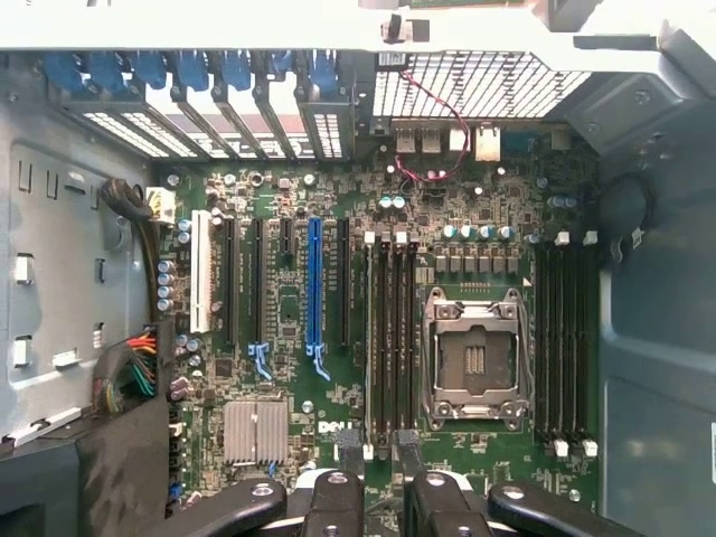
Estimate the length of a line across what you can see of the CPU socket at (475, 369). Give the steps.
Actual span ~ 8.5 cm
Edges: (475, 301), (475, 418)
Apparent span = 418 - 301 = 117 px
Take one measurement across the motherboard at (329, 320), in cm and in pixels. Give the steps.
Actual span ~ 30.8 cm
Edges: (176, 320), (595, 320)
Apparent span = 595 - 176 = 419 px
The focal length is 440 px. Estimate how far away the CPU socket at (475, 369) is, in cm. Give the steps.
Depth = focal length * actual span / apparent span = 440 * 8.5 / 117 = 32.0 cm
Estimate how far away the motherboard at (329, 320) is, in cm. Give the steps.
Depth = focal length * actual span / apparent span = 440 * 30.8 / 419 = 32.3 cm
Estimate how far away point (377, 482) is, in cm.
31.9
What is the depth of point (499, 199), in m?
0.325
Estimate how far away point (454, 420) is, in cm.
32.2
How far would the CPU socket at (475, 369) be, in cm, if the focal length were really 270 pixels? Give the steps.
Depth = focal length * actual span / apparent span = 270 * 8.5 / 117 = 19.6 cm
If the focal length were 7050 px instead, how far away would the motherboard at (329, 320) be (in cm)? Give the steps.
Depth = focal length * actual span / apparent span = 7050 * 30.8 / 419 = 518.2 cm
